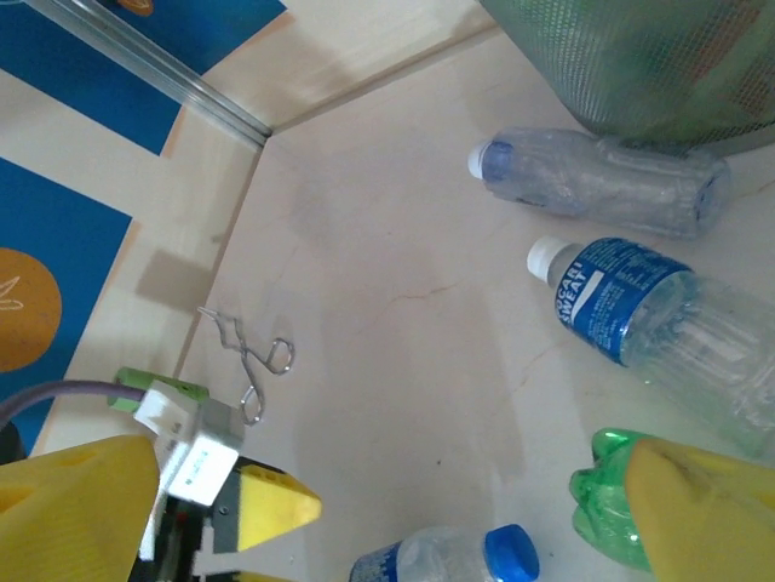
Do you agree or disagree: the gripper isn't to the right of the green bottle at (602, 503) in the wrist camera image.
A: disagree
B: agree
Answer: B
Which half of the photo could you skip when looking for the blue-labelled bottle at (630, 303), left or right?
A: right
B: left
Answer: B
